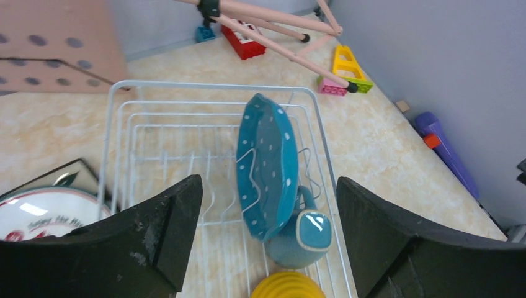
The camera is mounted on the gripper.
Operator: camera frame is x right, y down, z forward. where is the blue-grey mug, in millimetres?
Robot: 36, 121, 326
